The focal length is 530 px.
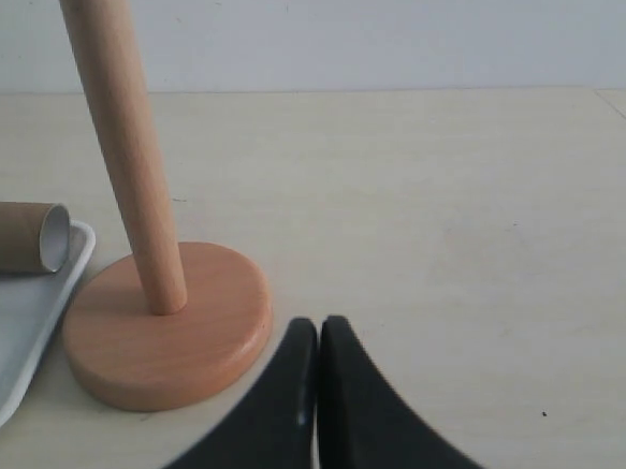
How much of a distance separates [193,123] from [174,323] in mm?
326

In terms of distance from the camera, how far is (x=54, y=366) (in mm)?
330

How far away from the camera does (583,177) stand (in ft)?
1.591

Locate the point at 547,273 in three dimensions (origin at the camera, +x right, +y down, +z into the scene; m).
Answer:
(0.170, 0.028, 0.384)

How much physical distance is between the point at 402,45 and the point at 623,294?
386 millimetres

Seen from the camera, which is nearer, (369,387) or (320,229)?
(369,387)

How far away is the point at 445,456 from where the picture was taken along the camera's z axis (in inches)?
2.69

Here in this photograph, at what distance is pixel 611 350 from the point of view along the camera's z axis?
328 mm

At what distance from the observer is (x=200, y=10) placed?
0.598 meters

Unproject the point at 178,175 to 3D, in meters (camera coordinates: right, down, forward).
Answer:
(-0.128, -0.056, 0.506)

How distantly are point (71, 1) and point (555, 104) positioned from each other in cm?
56.2

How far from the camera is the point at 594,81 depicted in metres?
0.650

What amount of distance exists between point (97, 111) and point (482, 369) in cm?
25.2

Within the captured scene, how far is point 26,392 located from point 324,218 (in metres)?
0.241

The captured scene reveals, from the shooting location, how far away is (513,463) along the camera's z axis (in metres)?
0.273

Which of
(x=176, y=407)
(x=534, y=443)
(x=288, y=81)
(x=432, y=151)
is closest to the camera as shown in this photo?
(x=534, y=443)

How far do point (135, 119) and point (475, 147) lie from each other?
0.385 meters

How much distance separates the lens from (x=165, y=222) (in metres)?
0.292

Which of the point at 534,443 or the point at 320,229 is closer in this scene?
the point at 534,443

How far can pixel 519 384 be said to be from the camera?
31.0 cm

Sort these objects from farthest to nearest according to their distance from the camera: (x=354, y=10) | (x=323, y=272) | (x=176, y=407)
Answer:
(x=354, y=10)
(x=323, y=272)
(x=176, y=407)

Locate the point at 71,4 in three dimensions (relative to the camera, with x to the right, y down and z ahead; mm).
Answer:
(-92, -88, 202)
